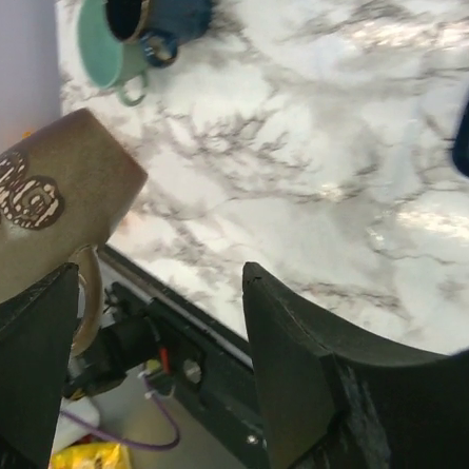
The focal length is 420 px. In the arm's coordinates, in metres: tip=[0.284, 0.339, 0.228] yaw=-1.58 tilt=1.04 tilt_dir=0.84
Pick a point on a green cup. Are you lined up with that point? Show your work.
Green cup: at (106, 62)
Where the gripper would land, going straight down: (415, 196)
Offset right in the image ≈ -0.315 m
Offset up in the image ≈ 0.106 m
Image right, in the arm's axes = (cos(yaw), sin(yaw)) = (cos(-1.58), sin(-1.58)) = (-0.009, -1.000)
Image up, in the arm's axes = (-sin(yaw), cos(yaw)) = (1.000, -0.009)
Move = offset right * image right + offset up * image up = -0.315 * (-0.009, -1.000) + 0.106 * (1.000, -0.009) = (0.109, 0.314) m
Goal = tip + move = (0.284, 0.339) + (0.109, 0.314) = (0.393, 0.653) m
Length of the move = sqrt(0.109^2 + 0.314^2) = 0.332 m
Lined up (within 0.02 m)? 0.332 >= 0.02, so no
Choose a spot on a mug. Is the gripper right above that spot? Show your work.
Mug: at (37, 211)
Where the gripper would land, going straight down: (415, 196)
Offset right in the image ≈ -0.041 m
Offset up in the image ≈ 0.020 m (as if seen from straight overhead; perspective puts the point's pixel below the landing spot)
Image right, in the arm's axes = (cos(yaw), sin(yaw)) = (cos(-1.58), sin(-1.58)) = (-0.009, -1.000)
Image up, in the arm's axes = (-sin(yaw), cos(yaw)) = (1.000, -0.009)
Move = offset right * image right + offset up * image up = -0.041 * (-0.009, -1.000) + 0.020 * (1.000, -0.009) = (0.020, 0.041) m
Goal = tip + move = (0.284, 0.339) + (0.020, 0.041) = (0.304, 0.380) m
Length of the move = sqrt(0.020^2 + 0.041^2) = 0.046 m
Lined up (within 0.02 m)? 0.046 >= 0.02, so no
